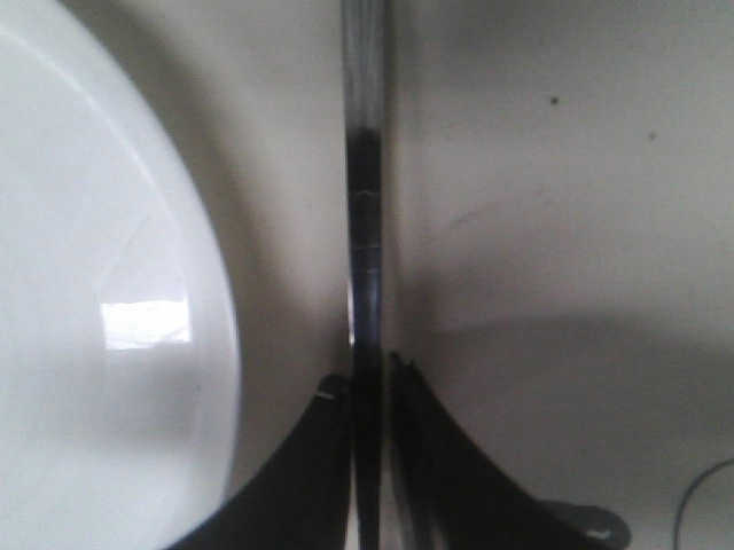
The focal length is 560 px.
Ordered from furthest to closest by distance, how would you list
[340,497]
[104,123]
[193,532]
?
[104,123], [340,497], [193,532]

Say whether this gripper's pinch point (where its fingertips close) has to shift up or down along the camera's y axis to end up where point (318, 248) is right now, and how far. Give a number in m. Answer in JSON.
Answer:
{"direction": "up", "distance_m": 0.035}

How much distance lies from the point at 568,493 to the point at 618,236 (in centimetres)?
5.9

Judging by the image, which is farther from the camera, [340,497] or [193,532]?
[340,497]

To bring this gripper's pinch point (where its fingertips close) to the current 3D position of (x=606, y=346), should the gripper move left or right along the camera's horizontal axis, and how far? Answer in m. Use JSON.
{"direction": "right", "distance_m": 0.050}

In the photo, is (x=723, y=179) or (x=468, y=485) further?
(x=723, y=179)

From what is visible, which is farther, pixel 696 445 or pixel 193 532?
pixel 696 445

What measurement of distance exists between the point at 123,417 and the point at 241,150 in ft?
0.211

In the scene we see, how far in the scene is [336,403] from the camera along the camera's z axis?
0.321ft

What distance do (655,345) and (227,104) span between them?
0.105 meters

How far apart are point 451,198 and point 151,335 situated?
0.232 feet

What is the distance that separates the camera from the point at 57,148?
11.9 centimetres

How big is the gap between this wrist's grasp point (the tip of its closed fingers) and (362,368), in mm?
10

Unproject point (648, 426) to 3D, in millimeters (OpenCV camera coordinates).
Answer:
(63, 36, 125)

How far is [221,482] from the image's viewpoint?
11.8 cm

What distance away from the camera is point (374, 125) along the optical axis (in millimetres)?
113

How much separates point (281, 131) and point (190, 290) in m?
0.038

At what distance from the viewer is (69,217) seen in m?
0.122

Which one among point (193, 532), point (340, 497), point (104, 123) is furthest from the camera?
point (104, 123)

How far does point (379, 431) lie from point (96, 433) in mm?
63

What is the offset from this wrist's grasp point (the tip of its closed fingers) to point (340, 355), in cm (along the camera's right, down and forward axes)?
(-0.8, -1.1, 0.9)

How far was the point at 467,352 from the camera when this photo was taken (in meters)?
0.125

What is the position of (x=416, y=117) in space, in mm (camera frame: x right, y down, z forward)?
(11, -30, 118)

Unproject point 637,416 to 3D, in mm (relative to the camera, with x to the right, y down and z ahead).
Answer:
(60, 34, 125)

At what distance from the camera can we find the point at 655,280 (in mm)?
121

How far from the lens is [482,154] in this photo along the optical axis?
119 millimetres

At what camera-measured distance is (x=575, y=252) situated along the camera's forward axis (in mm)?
121
